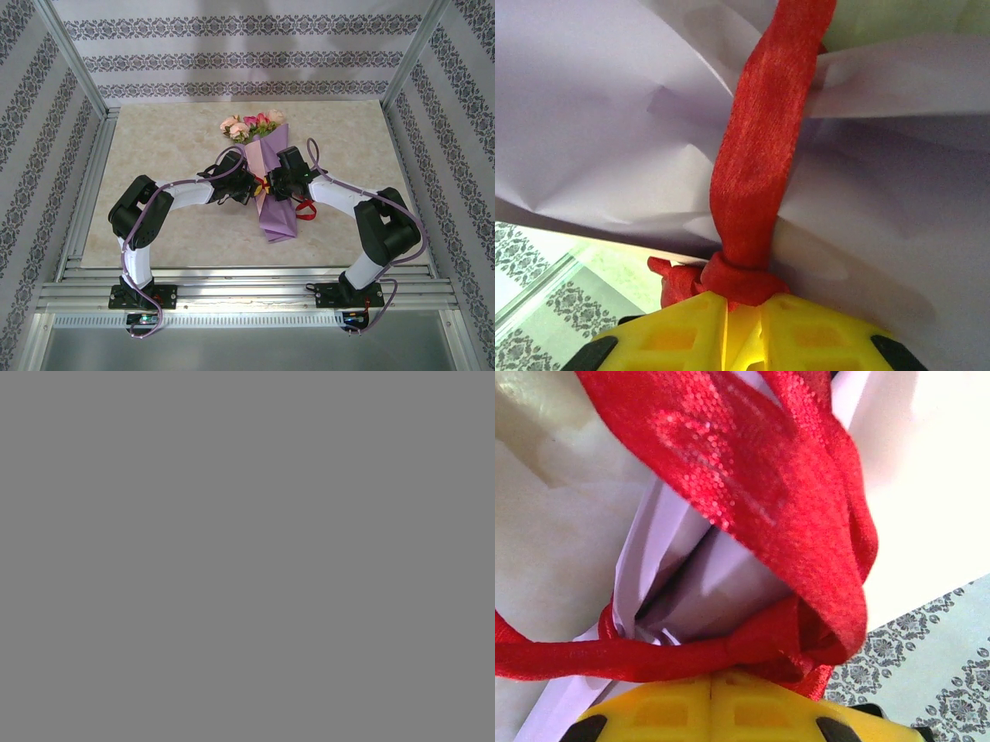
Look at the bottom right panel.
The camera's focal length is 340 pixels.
how much left or right till im lined up with the ribbon @ x=740, y=476
Tell me briefly.
Probably 0.2 in to the right.
Vertically, in the gripper's view, how far is the ribbon @ x=740, y=476 from the jaws' center line? Answer in a sentence.
You need 2.3 in up.
